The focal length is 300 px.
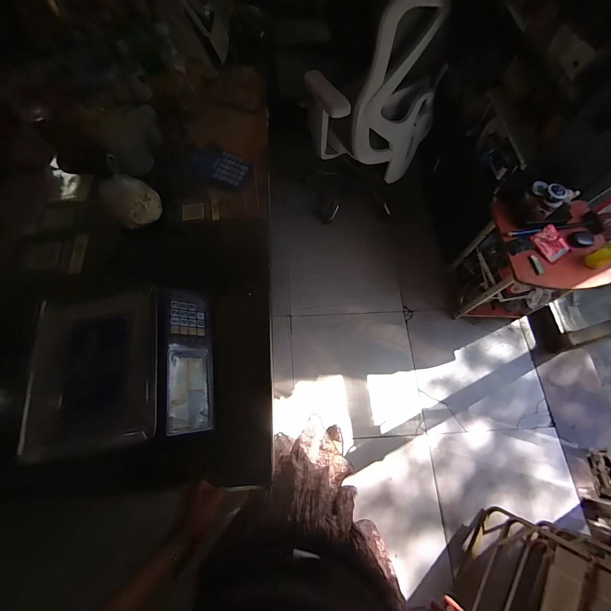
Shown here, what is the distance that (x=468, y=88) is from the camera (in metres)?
1.336

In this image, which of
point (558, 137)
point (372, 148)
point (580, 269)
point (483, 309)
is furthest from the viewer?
point (483, 309)

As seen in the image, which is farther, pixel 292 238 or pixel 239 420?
pixel 292 238

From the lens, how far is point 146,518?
0.597 m

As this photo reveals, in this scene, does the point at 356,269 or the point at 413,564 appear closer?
the point at 413,564

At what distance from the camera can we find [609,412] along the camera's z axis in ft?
4.605

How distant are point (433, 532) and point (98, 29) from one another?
2.088 metres

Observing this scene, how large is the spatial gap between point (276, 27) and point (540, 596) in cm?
266.7

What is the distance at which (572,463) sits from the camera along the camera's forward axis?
1299 mm

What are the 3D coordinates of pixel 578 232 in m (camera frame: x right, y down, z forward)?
(1.066, -0.286, 1.153)

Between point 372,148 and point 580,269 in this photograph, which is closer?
point 580,269

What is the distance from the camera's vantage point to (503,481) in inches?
49.89

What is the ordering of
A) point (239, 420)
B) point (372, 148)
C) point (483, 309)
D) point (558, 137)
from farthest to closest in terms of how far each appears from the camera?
point (483, 309), point (372, 148), point (558, 137), point (239, 420)

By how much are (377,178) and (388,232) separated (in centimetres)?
30.3

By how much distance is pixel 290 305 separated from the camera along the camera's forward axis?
5.097 ft

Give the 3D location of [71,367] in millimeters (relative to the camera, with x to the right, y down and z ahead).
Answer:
(-461, 123, 584)

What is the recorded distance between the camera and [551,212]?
42.80 inches

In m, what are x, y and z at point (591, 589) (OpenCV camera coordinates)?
(0.794, 0.787, 0.821)

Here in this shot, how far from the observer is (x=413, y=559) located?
3.808ft

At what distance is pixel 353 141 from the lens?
1.256 metres

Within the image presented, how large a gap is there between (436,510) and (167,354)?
4.170ft

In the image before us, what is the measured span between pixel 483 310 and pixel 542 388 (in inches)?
17.28

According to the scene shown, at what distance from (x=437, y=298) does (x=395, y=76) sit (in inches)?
38.96
